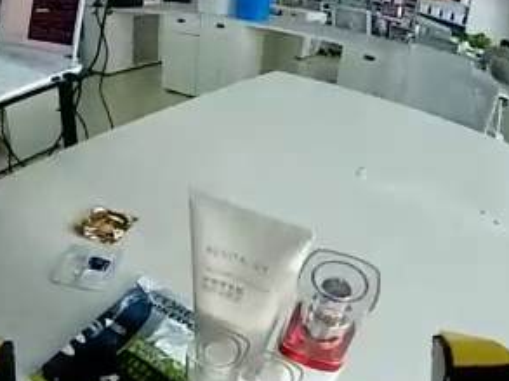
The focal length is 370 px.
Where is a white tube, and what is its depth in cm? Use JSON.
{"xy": [249, 254], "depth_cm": 16.7}
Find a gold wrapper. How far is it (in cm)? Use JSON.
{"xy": [101, 225], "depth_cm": 43.1}
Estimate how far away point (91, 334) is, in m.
0.291
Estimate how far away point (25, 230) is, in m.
0.405
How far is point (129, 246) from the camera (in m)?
0.403
